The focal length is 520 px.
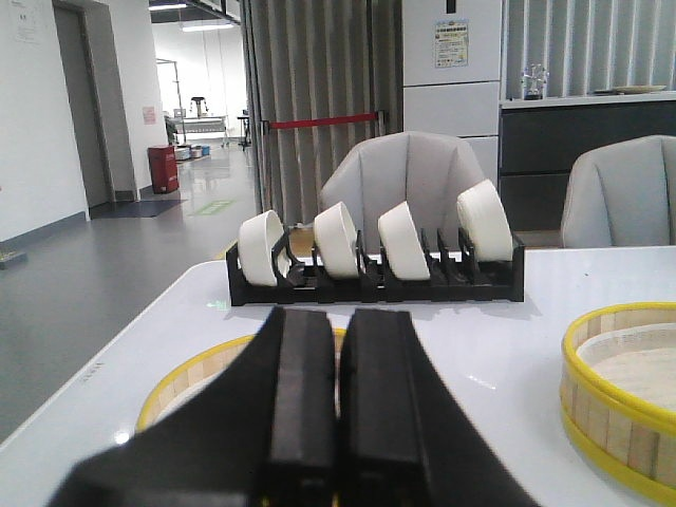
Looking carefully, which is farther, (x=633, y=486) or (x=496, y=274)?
(x=496, y=274)

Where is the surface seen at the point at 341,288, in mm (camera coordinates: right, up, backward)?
(4, -81, -716)

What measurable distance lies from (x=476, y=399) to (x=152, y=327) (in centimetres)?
41.9

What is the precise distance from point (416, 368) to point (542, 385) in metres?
0.460

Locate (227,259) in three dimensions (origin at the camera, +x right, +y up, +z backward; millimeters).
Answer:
(-155, -41, -720)

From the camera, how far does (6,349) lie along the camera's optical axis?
2.447 m

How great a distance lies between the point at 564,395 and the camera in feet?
1.433

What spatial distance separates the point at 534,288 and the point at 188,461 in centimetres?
73.7

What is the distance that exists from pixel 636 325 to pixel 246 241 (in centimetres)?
47.6

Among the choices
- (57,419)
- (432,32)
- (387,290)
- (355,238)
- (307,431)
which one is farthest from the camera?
(432,32)

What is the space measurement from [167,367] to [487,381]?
0.341 metres

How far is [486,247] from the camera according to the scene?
0.696 metres

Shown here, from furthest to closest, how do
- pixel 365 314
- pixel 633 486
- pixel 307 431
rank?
pixel 633 486 → pixel 365 314 → pixel 307 431

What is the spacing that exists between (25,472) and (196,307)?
0.336 m

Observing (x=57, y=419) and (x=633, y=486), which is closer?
(x=633, y=486)

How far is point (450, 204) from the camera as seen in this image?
58.35 inches

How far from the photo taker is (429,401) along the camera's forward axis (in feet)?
0.278

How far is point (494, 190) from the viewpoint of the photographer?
69.9cm

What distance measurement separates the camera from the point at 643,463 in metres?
0.352

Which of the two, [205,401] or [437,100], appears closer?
[205,401]

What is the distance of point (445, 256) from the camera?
30.67 inches

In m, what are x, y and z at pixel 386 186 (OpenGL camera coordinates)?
(0.143, 0.133, -1.570)

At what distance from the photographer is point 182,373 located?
0.436 meters
